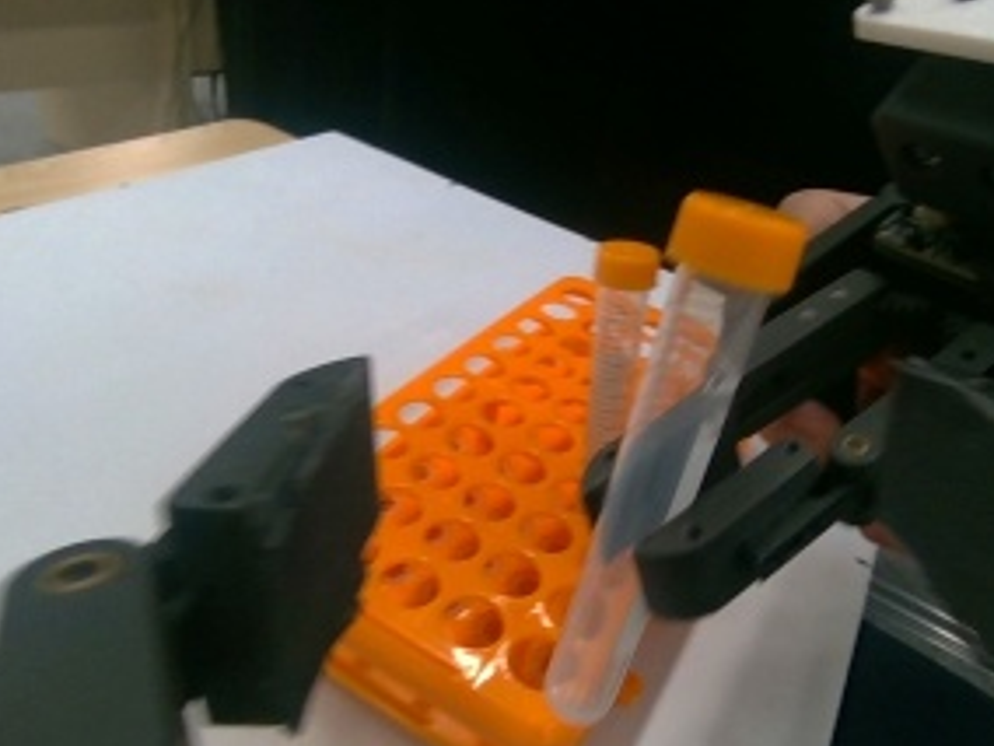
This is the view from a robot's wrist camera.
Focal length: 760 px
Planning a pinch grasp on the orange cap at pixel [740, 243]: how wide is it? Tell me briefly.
1.2 centimeters
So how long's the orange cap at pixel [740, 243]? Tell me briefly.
close to 2.0 centimeters
